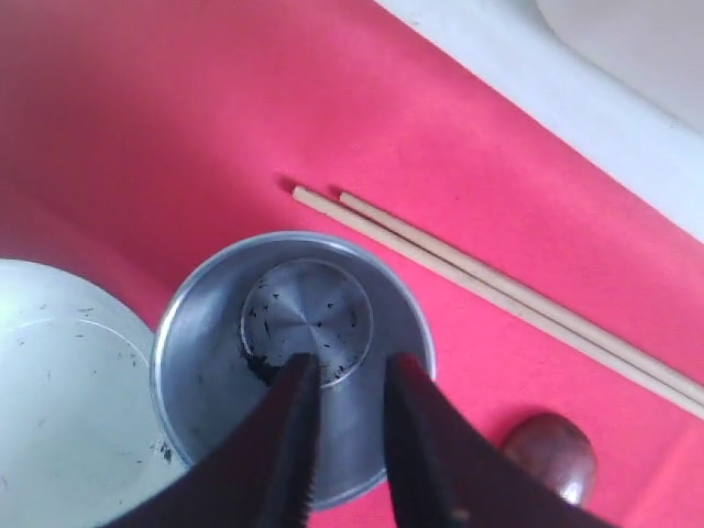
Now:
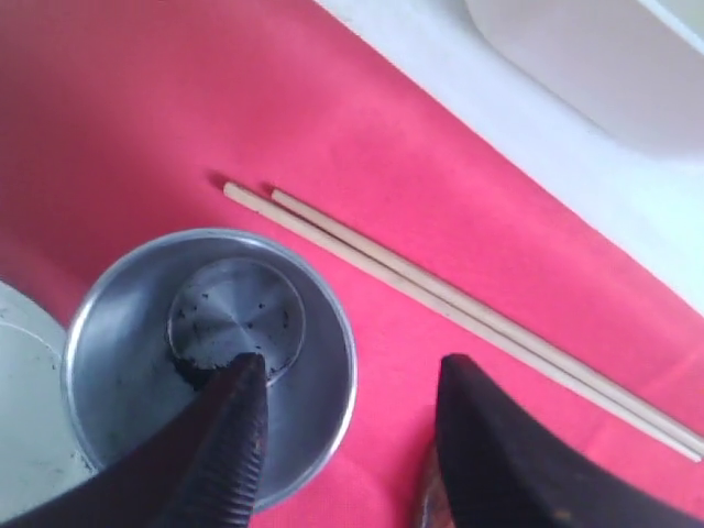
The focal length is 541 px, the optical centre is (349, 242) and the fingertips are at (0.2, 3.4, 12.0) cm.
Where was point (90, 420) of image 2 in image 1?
[176, 415]
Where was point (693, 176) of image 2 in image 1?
out of view
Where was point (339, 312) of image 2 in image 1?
[415, 309]
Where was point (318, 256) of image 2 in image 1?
[386, 257]
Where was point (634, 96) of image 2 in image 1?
out of view
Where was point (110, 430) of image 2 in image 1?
[193, 425]
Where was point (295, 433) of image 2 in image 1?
[367, 431]
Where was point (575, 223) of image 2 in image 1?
[659, 222]
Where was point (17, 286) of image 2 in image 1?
[103, 286]
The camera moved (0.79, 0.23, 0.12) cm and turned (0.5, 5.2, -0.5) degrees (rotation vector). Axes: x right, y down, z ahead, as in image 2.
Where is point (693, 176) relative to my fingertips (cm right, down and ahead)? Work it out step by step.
In image 1: out of view, so can't triangulate
Depth by eye ≈ 24.3 cm
Right of the camera ≈ 15.3 cm
Down from the camera ≈ -2.9 cm
From the fingertips = (right, down, depth) - fingertips = (15.3, -2.9, 24.3) - (0.2, 3.4, 12.0) = (15.1, -6.3, 12.3) cm
Between the fingers? no
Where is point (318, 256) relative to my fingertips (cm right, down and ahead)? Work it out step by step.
In image 1: (386, 257)
Lens distortion: small
Corrected for the turn = (386, 257) rotated by (-0.5, -5.2, 0.5) degrees = (337, 262)
Disparity in x = 337 - 318 = 19 px
Pixels from centre = 337 - 349 = -12 px
Depth = (focal length × move right - pixels from centre × move ahead) / disparity = (541 × 0.79 - (-12) × 0.12) / 19 = (427.39 - (-1.44)) / 19 = 428.83 / 19 = 22.6 cm
Right of the camera = (x - centre x) × depth / focal length = (318 - 349) × 22.6 / 541 = -1.3 cm
Down from the camera = (y - centre y) × depth / focal length = (256 - 242) × 22.6 / 541 = 0.6 cm
From the fingertips = (right, down, depth) - fingertips = (-1.3, 0.6, 22.6) - (0.2, 3.4, 12.0) = (-1.5, -2.8, 10.6) cm
Between the fingers? no
